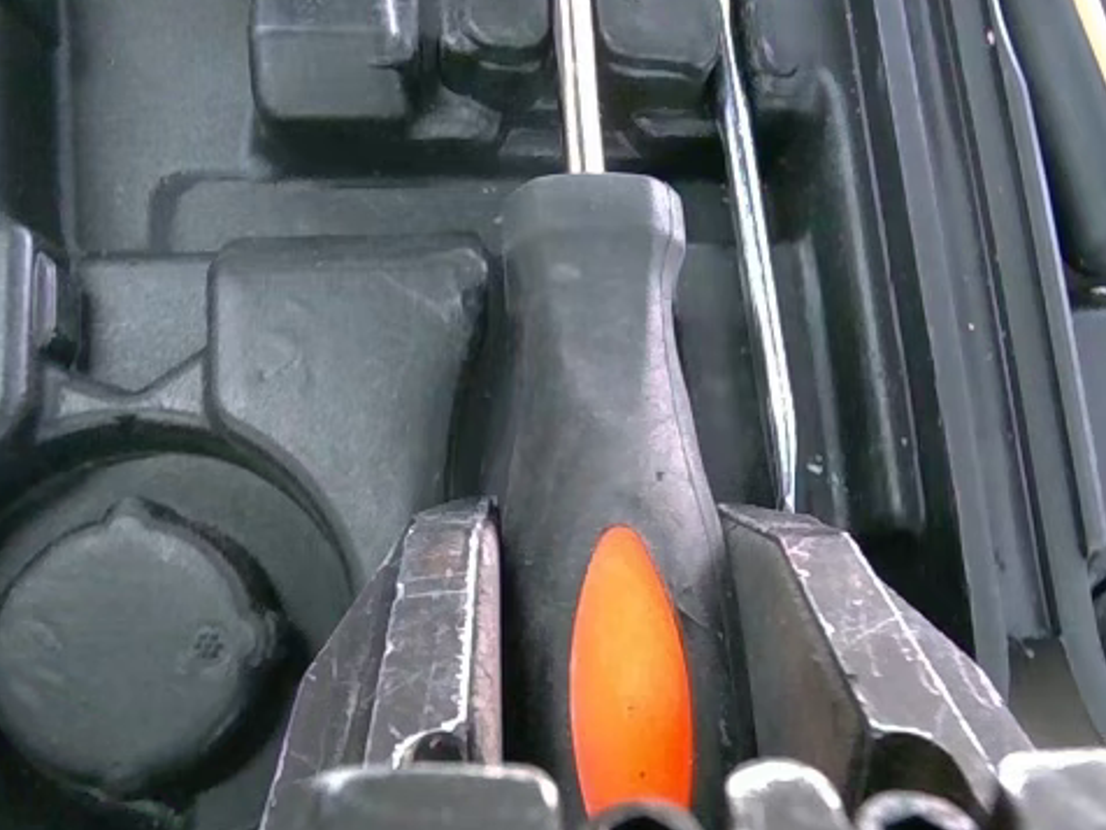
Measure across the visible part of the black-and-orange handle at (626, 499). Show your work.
Physical span ≈ 2.0 cm
Endpoints: (504, 513), (707, 490)
Span in the image = sqrt((707 - 504)^2 + (513 - 490)^2) = 204 px
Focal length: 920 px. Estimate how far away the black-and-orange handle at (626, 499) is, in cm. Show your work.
Distance = focal length * physical span / span in the image = 920 * 2.0 / 204 = 9.0 cm
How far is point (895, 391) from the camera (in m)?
0.116
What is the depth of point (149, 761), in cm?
9.7
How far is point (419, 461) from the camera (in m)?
0.107
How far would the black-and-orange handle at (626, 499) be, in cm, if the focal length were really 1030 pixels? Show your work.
Distance = focal length * physical span / span in the image = 1030 * 2.0 / 204 = 10.1 cm
